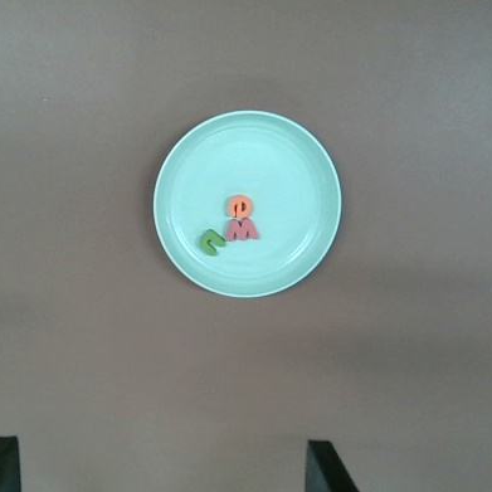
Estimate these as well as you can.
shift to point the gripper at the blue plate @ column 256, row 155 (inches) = 3.0 right, 5.7 up
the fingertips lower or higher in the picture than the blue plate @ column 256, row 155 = lower
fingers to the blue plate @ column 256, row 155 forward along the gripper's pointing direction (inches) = 14.8
